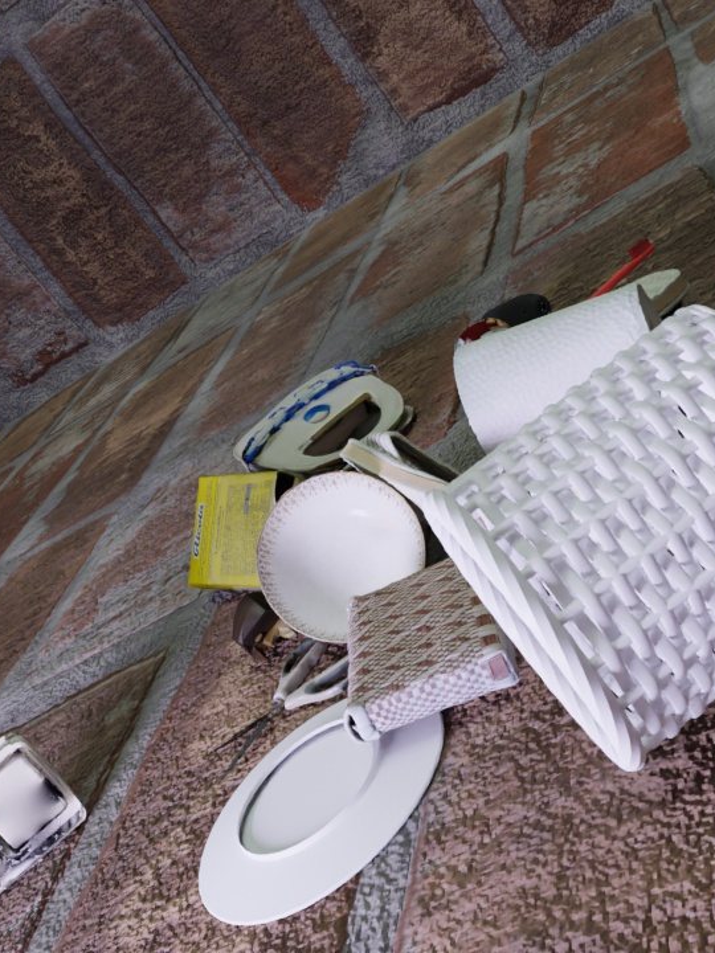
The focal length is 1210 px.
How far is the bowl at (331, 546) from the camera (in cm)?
103.5
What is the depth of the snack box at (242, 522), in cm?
124.2
